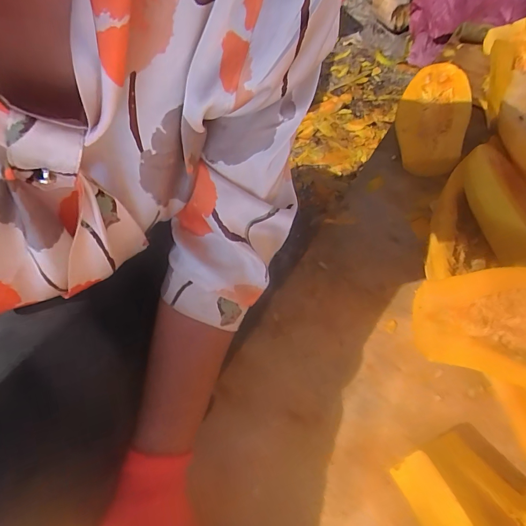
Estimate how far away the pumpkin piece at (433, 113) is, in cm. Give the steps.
Opposite edges: (448, 62), (419, 176)
Real span ≈ 17.8 cm
Apparent span = √((448 - 419)² + (176 - 62)²) = 118 px
Focal length ≈ 370 px
Depth = focal length · real span / apparent span = 370 · 17.8 / 118 = 55.8 cm
